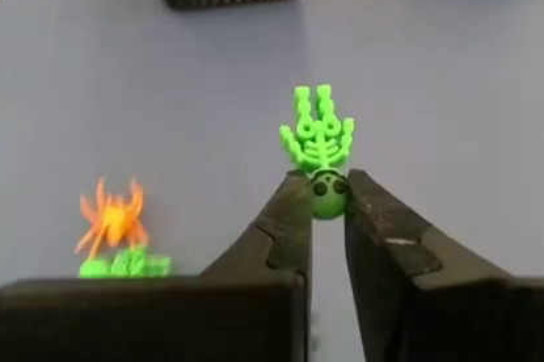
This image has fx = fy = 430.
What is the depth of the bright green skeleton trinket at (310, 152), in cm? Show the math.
Physical span ~ 1.8 cm
Endpoints: (287, 152), (350, 152)
Span in pixels = 350 - 287 = 63 px
Depth = focal length * physical span / span in pixels = 430 * 1.8 / 63 = 12.3 cm
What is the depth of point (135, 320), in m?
0.035
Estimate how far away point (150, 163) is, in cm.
20.4
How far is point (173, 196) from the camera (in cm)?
19.7
